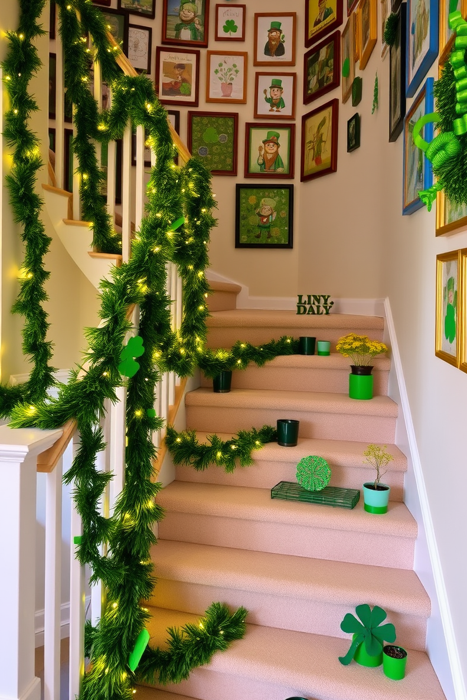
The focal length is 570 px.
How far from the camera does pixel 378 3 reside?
283 cm

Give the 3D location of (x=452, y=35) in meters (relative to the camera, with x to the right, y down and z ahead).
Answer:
(0.59, -0.85, 1.49)

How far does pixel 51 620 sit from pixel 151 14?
4139mm

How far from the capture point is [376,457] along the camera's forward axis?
209 cm

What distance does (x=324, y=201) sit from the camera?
388 centimetres

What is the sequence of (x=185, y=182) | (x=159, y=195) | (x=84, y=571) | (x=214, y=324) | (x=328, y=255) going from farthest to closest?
(x=328, y=255), (x=214, y=324), (x=185, y=182), (x=159, y=195), (x=84, y=571)

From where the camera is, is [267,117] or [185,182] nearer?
[185,182]

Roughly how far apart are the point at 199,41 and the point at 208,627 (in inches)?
156

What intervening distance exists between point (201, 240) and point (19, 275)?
2.63 ft

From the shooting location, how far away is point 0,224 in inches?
91.4

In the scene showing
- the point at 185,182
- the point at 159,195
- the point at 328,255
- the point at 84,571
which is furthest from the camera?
the point at 328,255

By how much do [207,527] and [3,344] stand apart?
1.13m

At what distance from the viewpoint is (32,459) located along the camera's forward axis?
135 cm

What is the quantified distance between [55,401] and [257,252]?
2996 millimetres

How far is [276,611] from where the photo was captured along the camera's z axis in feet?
6.22

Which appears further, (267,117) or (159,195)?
(267,117)

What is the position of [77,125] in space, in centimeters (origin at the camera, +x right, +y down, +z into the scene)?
(-74, -107, 266)

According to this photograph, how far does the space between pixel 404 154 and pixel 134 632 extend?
1937 millimetres

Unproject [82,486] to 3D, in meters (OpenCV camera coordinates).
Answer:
(-0.40, 0.36, 1.52)

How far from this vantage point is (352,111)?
3490 mm

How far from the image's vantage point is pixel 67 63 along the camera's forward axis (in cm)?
268

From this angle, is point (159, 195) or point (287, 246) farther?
point (287, 246)

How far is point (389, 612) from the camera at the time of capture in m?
1.78
